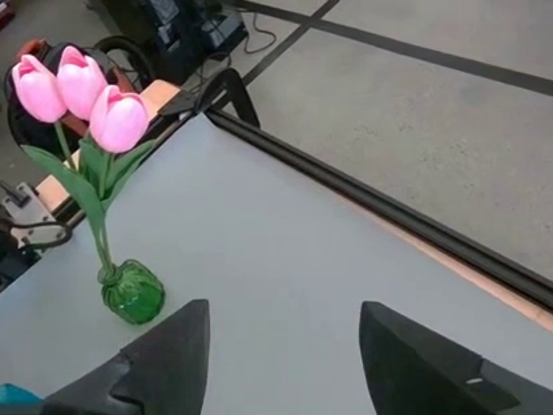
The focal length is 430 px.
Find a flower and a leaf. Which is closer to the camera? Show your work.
Flower: pixel (35, 80), depth ≈ 28.3 cm
Leaf: pixel (69, 178), depth ≈ 35.2 cm
Comparison: 28.3 < 35.2
Closer: flower
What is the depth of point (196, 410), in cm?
9.0
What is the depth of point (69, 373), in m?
0.524
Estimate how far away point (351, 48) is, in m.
1.978
